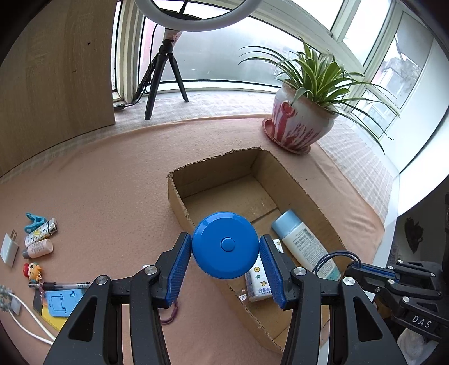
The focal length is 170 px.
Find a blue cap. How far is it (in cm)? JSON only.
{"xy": [287, 222], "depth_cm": 23.8}
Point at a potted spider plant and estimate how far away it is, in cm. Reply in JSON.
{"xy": [317, 84], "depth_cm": 26.6}
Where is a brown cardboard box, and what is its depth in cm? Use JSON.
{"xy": [247, 183], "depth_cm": 29.6}
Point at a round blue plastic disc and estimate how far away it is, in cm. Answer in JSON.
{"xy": [225, 241], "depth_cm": 11.3}
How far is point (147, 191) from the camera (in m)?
0.243
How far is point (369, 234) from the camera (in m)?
0.321
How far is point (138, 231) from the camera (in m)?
0.206
